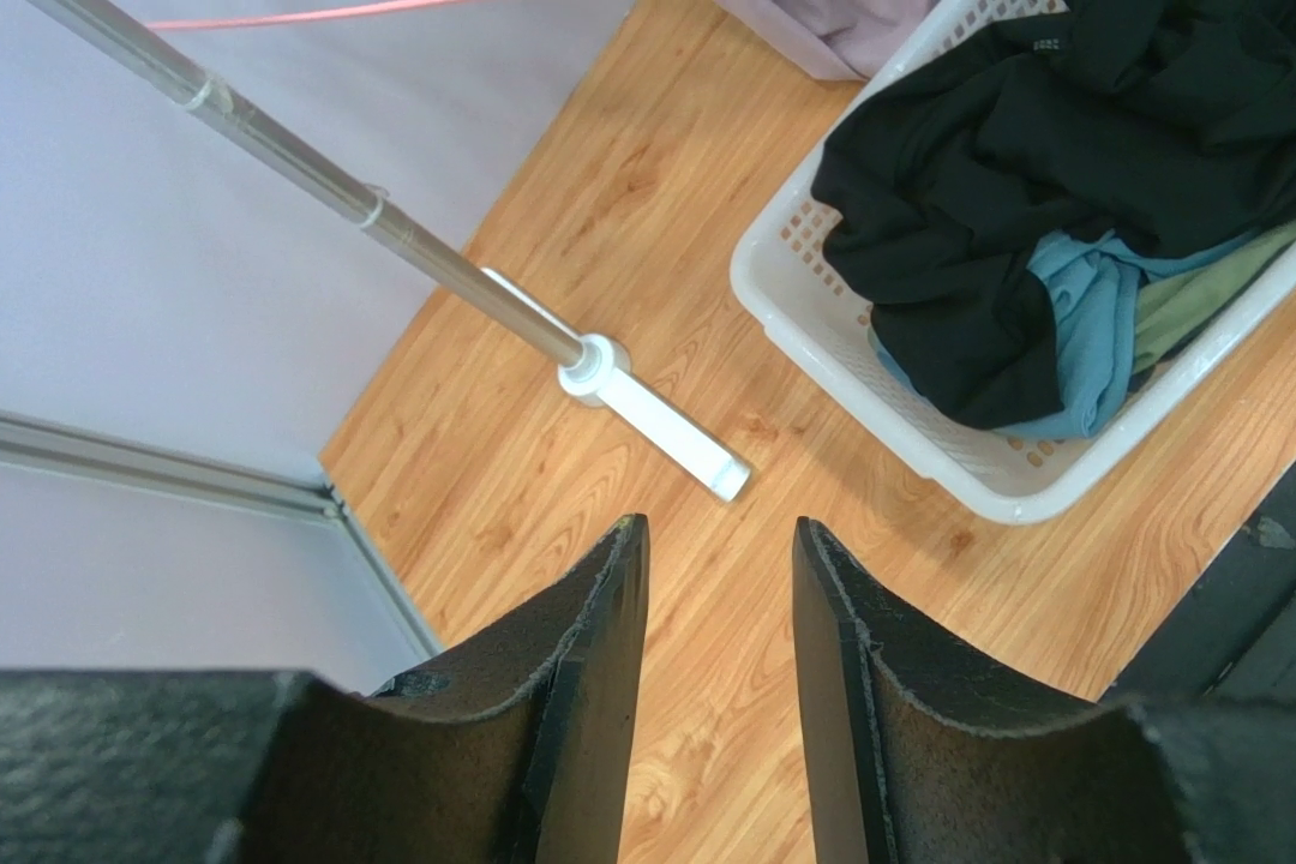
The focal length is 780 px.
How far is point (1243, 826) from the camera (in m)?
0.030
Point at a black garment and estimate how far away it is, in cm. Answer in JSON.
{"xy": [1170, 121], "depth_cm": 35.9}
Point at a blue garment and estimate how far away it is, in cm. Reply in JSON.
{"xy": [1095, 274], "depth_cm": 40.3}
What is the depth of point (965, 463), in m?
0.416
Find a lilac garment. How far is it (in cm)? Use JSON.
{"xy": [839, 37], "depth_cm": 58.2}
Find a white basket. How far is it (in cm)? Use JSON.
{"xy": [1015, 478], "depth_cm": 41.7}
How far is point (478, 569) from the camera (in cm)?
68.7
